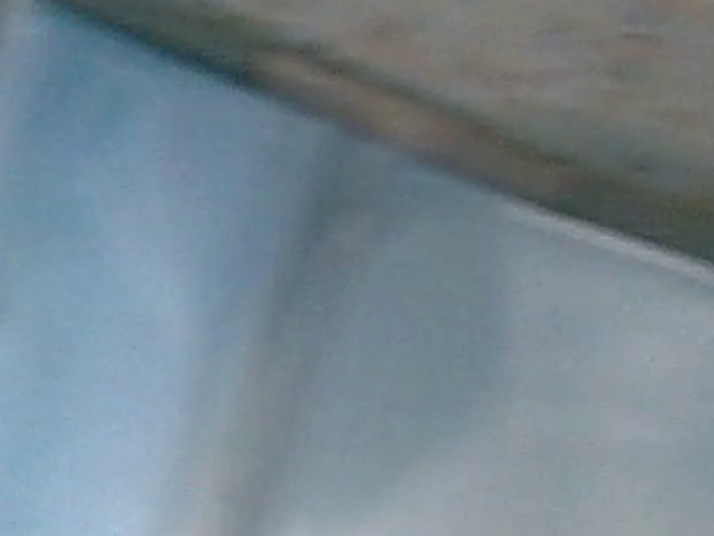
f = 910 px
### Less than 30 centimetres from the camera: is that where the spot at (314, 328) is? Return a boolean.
True

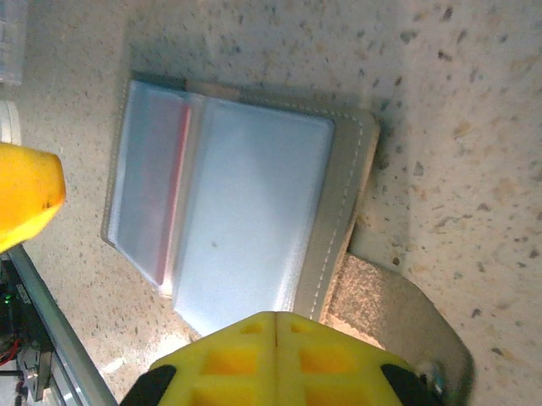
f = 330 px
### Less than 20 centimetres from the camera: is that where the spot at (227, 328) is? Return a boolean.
True

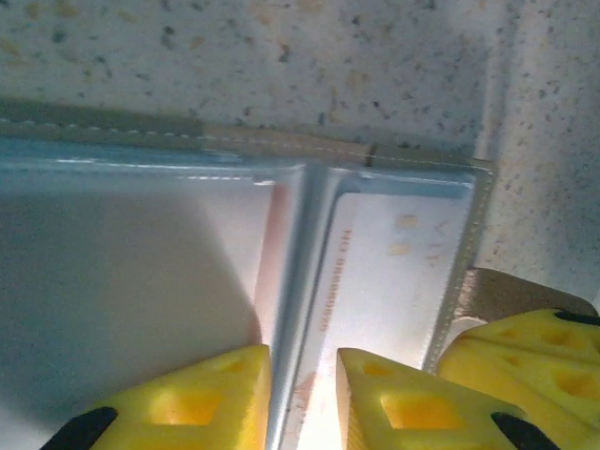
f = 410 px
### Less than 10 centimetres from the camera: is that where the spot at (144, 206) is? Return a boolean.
True

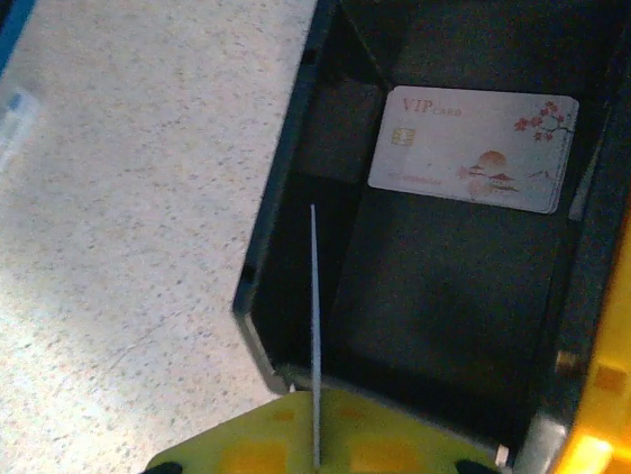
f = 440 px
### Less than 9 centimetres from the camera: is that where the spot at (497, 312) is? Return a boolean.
False

